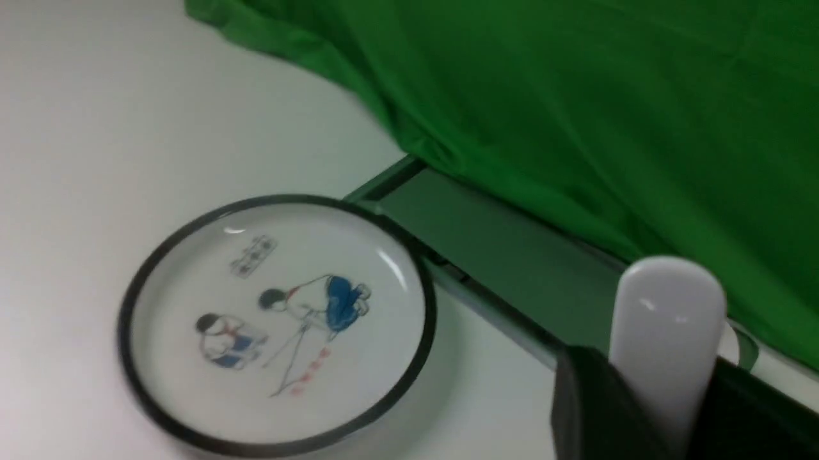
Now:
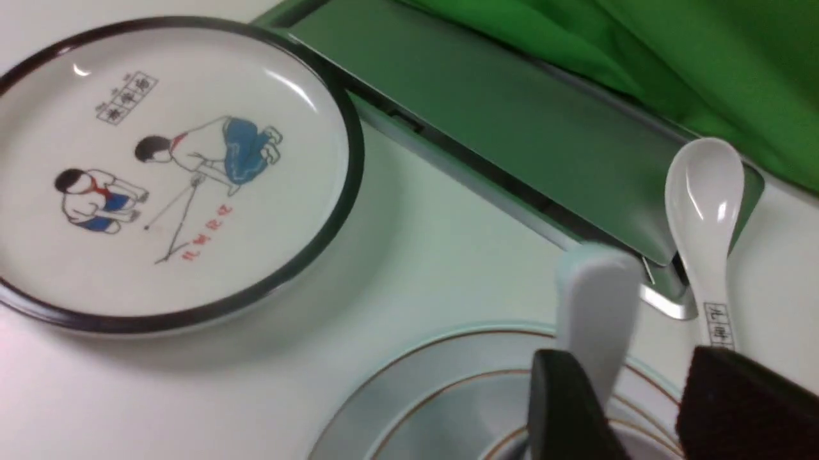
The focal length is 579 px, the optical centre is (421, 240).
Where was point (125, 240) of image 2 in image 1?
[248, 375]
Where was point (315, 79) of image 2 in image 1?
[397, 247]
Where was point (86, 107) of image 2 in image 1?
[223, 263]
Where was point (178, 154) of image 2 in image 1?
[291, 305]
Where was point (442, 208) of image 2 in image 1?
[494, 359]
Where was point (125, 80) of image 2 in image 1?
[253, 242]
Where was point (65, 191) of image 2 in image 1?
[204, 332]
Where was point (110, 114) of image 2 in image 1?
[241, 269]
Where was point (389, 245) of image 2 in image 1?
[452, 389]
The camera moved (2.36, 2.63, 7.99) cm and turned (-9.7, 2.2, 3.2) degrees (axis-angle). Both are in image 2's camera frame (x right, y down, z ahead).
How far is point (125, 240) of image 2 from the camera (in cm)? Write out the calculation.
In image 1: (248, 375)
Lens distortion: small
Without the rotation = (248, 375) rotated by (9.7, -2.2, -3.2) degrees = (233, 286)
Parallax in x = 233 − 125 = 108 px
Pixels from centre = 233 − 421 = -188 px
Depth = (focal length × move right − pixels from centre × move ahead) / parallax = (579 × 2.36 − (-188) × 7.99) / 108 = (1366.44 − (-1502.12)) / 108 = 2868.56 / 108 = 26.6 cm
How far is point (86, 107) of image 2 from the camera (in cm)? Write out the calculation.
In image 1: (223, 263)
Lens distortion: small
Without the rotation = (223, 263) rotated by (9.7, -2.2, -3.2) degrees = (195, 176)
Parallax in x = 195 − 86 = 109 px
Pixels from centre = 195 − 421 = -226 px
Depth = (focal length × move right − pixels from centre × move ahead) / parallax = (579 × 2.36 − (-226) × 7.99) / 109 = (1366.44 − (-1805.74)) / 109 = 3172.18 / 109 = 29.1 cm
